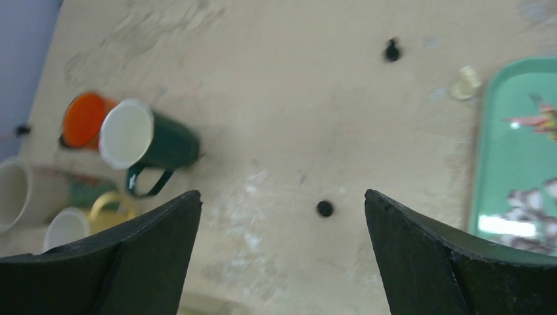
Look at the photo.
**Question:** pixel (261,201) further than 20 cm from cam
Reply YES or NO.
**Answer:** YES.

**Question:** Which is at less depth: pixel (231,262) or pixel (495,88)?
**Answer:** Pixel (495,88).

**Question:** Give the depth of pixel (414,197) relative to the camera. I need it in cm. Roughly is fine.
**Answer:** ~33 cm.

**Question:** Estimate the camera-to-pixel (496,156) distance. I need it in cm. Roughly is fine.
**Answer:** ~30 cm.

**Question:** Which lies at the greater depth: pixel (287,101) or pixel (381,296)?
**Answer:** Pixel (287,101).

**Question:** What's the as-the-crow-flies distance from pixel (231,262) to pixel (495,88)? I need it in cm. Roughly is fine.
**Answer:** ~38 cm.

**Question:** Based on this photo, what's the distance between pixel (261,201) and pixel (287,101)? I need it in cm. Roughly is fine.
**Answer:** ~14 cm.

